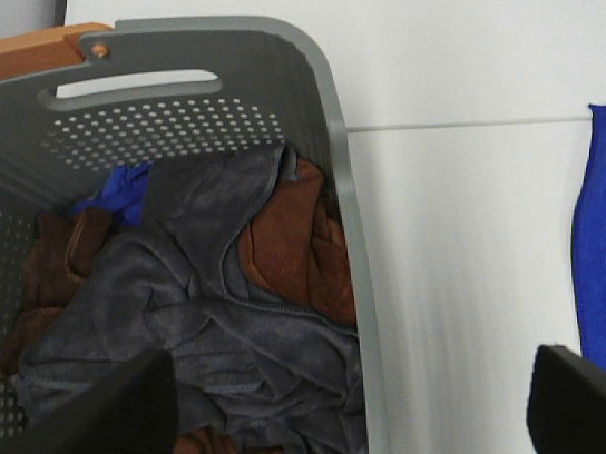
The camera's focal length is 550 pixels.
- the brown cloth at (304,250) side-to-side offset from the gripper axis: left 3.1cm
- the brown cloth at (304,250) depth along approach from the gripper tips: 27.9cm
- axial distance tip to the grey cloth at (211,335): 25.2cm
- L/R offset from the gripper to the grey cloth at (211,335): left 9.9cm
